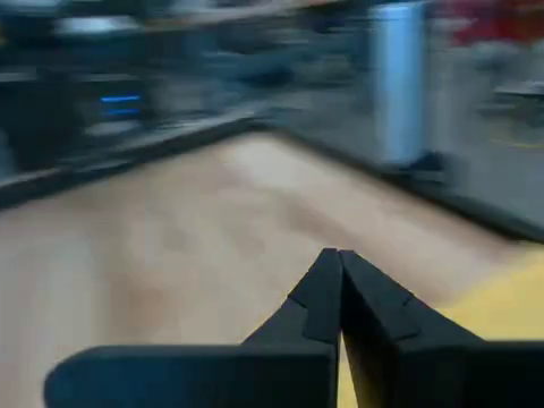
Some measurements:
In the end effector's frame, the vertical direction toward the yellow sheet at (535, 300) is down.
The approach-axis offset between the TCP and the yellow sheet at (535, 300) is 13.8 centimeters.
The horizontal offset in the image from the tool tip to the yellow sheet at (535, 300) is 16.2 centimeters right.
